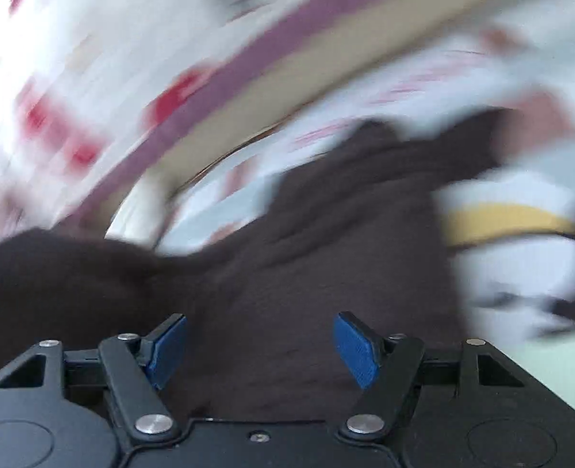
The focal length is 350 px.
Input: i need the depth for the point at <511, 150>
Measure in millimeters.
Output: 242 mm.
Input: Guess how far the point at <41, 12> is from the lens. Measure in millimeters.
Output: 409 mm.
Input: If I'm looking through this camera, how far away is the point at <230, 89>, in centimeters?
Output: 52.3 cm.
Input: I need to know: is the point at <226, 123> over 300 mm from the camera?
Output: Yes.
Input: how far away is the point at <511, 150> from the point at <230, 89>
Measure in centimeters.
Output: 42.1 cm.
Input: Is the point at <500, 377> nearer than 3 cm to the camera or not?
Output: No.
